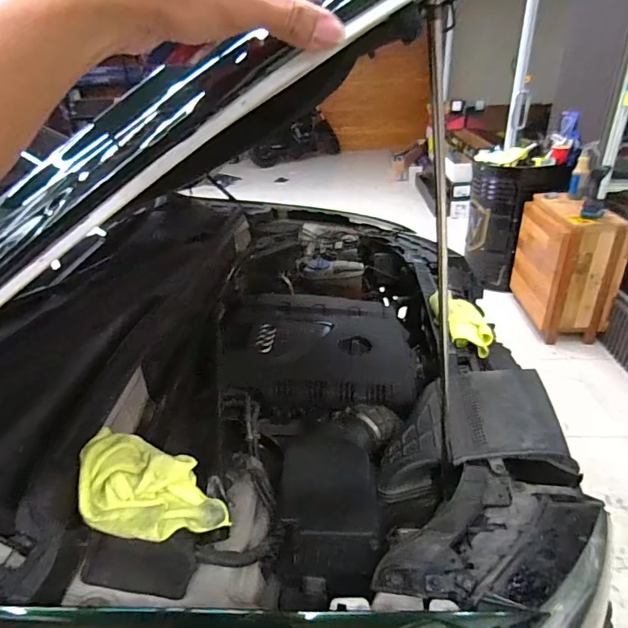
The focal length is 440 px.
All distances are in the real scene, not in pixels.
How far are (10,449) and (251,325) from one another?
0.632 m

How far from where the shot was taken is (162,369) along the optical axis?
37.50 inches

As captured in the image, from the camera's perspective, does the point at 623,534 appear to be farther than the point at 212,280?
Yes

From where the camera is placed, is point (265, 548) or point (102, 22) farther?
point (265, 548)

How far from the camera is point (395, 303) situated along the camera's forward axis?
1737mm

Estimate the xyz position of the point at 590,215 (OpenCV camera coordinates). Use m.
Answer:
(1.460, -0.522, 2.349)

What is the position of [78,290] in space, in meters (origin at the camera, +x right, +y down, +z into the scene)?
(-0.561, -0.056, 1.056)

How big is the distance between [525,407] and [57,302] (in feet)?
3.460

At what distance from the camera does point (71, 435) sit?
69.7 centimetres

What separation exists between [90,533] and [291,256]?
4.120ft

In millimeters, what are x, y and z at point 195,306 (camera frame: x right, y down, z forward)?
(-289, -18, 1086)

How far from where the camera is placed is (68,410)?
0.736 metres

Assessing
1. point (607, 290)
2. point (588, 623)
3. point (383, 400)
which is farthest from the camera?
point (607, 290)

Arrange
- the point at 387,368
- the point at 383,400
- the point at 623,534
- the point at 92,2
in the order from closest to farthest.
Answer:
the point at 92,2 → the point at 383,400 → the point at 387,368 → the point at 623,534

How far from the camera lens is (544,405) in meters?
0.955

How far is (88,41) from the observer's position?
0.643ft

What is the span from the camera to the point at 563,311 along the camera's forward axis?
102.03 inches

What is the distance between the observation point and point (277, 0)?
229 millimetres

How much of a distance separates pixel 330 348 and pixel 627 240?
6.412 feet

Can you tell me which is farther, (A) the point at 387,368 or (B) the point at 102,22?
(A) the point at 387,368

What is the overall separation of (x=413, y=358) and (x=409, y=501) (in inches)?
16.73

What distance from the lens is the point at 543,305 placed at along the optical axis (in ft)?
8.550

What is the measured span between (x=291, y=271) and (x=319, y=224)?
0.341 meters
